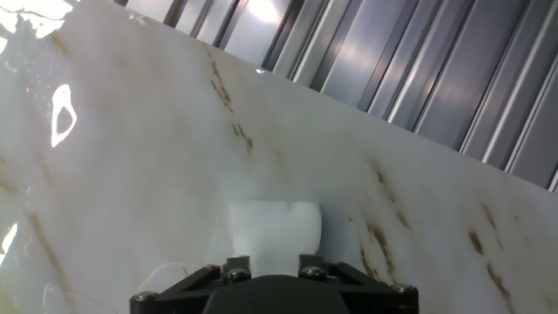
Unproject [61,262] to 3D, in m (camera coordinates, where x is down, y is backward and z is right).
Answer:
(0.081, -0.293, -0.163)

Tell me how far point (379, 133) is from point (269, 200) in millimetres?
98

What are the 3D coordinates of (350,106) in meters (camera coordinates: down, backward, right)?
(-0.036, -0.301, 0.053)

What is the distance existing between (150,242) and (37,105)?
13.0 centimetres

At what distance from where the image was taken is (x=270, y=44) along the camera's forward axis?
301 millimetres

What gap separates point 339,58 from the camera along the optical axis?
0.993 feet

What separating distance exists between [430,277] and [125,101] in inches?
10.52

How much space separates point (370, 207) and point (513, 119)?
0.430 feet

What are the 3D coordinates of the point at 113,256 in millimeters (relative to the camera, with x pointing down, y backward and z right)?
(77, -295, -125)

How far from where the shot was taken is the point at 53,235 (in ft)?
0.960

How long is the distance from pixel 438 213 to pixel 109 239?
0.818 ft

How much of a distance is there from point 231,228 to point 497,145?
215mm

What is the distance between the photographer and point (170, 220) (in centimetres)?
29.6

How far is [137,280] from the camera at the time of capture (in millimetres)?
296

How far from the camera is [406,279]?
0.997 ft

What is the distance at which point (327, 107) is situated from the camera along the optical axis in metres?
0.300

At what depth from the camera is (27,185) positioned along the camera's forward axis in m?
0.292

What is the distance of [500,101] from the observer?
30.7cm
